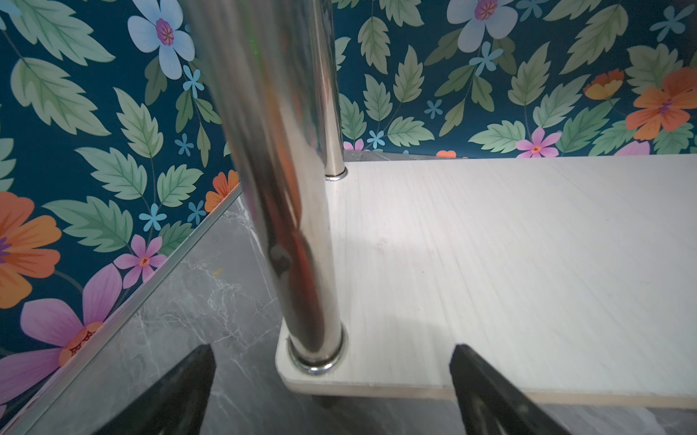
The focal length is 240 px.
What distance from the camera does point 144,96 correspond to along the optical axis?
284 millimetres

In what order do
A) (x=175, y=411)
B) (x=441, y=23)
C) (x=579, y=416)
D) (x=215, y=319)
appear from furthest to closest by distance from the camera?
(x=441, y=23)
(x=215, y=319)
(x=579, y=416)
(x=175, y=411)

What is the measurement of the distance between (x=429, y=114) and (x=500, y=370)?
0.380 metres

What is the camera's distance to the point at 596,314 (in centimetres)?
12.8

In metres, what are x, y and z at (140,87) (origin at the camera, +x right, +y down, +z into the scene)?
(-0.222, -0.142, 0.278)

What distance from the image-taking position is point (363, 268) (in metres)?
0.157

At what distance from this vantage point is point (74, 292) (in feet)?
0.780

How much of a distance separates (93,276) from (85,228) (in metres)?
0.048

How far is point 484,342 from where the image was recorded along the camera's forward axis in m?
0.120

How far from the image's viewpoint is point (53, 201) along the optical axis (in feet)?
0.715

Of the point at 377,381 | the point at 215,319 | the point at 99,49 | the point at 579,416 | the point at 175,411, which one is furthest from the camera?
the point at 99,49

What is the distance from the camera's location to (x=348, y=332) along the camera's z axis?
12.7 cm

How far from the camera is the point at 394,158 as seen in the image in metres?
0.406

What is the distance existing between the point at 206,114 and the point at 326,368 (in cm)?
38.8

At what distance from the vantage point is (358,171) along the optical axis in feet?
0.811

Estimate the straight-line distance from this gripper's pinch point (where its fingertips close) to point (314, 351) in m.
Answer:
0.017

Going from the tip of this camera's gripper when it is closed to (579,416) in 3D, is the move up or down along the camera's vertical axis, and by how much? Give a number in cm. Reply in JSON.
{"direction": "down", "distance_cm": 6.1}

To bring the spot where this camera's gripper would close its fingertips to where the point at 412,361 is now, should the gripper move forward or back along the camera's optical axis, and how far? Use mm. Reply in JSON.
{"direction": "forward", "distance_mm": 21}

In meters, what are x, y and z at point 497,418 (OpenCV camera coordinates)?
(0.048, 0.055, 0.071)

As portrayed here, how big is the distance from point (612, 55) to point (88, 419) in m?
0.629

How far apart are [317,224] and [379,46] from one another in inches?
15.51

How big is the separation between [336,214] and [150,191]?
255mm

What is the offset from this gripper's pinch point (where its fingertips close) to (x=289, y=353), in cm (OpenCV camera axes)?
(-2.1, 1.0, 2.5)

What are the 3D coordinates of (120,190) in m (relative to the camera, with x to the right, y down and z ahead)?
(-0.238, -0.031, 0.271)

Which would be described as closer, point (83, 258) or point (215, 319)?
point (215, 319)

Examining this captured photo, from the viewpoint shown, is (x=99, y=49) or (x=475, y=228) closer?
(x=475, y=228)
